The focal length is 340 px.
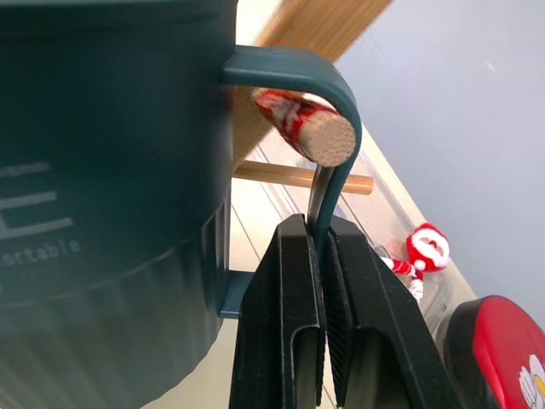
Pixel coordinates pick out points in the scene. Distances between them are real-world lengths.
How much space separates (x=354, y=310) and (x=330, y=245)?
0.059 ft

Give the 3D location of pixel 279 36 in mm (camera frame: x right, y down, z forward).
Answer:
(3, -47, 94)

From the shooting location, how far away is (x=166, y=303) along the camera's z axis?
83 mm

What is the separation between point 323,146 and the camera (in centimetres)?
6.1

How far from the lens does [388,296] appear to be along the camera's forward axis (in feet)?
0.207

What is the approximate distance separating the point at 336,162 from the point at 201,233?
35 mm

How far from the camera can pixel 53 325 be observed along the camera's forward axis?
0.230ft

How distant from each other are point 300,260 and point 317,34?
65mm

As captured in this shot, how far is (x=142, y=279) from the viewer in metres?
0.074

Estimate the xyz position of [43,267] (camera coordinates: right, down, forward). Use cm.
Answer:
(-4.2, 1.2, 6.2)

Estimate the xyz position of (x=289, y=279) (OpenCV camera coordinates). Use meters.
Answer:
(0.004, 0.015, 0.066)

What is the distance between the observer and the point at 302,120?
61mm

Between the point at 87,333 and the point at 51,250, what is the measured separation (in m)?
0.025

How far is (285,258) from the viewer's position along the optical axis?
0.071 m

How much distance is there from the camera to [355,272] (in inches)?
2.65

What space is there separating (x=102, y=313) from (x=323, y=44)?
91mm

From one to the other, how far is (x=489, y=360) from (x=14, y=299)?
0.372 m

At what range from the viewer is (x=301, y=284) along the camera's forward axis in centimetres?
6.5

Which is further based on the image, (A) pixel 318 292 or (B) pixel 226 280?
(B) pixel 226 280

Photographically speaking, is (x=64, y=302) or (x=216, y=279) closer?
(x=64, y=302)
